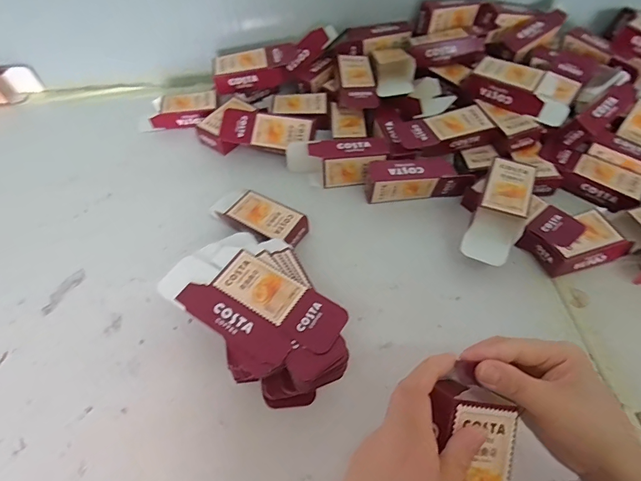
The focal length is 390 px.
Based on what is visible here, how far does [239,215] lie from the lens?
20.00 inches

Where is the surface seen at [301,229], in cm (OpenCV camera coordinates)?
(-2.5, -1.5, 51.2)

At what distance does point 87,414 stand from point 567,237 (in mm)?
572

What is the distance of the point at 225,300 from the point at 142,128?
0.431 metres

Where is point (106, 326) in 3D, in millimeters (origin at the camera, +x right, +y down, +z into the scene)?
(-249, 100, 458)

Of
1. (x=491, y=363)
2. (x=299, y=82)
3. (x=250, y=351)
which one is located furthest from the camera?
(x=299, y=82)

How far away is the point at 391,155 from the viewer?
55.0cm

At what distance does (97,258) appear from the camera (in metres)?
0.512

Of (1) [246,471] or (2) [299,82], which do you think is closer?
(1) [246,471]

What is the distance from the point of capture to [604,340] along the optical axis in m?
0.442

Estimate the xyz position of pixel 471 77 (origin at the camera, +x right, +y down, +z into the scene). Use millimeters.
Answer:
(220, -238, 576)

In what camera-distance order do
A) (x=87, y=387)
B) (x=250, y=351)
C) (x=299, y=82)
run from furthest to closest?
1. (x=299, y=82)
2. (x=87, y=387)
3. (x=250, y=351)

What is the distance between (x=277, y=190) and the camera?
0.576 m

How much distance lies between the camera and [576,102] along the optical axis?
63.8cm

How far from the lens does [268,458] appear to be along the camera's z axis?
376 mm

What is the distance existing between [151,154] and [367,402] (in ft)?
1.630

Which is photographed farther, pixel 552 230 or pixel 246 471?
pixel 552 230

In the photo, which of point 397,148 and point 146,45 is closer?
point 397,148

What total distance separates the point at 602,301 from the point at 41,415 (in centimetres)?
63.3

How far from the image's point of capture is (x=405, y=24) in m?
0.704

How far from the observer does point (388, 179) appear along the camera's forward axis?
52.4cm

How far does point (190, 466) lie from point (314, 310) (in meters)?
0.189

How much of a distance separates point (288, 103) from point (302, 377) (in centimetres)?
46.8
